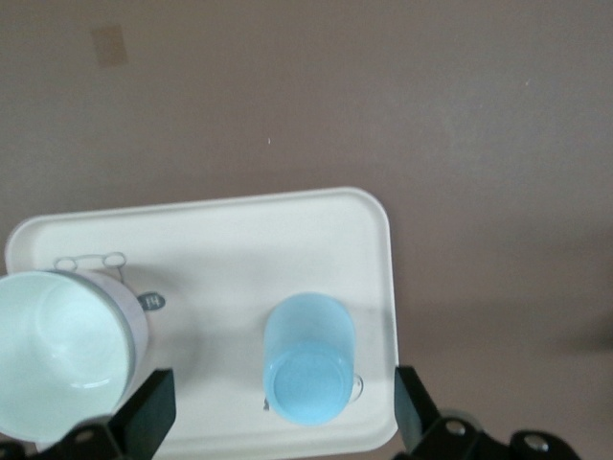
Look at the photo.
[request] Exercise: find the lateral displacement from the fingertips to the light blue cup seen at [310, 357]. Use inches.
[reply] Something like 0.4 inches right.
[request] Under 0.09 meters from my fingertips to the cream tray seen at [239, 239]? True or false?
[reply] False
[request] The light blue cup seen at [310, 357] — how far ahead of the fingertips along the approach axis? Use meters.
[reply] That'd be 0.058 meters.
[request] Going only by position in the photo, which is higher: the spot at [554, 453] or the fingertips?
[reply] The fingertips are higher in the photo.
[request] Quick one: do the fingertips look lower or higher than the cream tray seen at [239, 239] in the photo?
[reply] The fingertips are lower in the photo.
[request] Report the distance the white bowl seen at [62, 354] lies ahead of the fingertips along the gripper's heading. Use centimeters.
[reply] Something like 12.7 centimeters.
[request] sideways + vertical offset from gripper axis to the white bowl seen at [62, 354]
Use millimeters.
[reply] Move 188 millimeters left and 45 millimeters down.
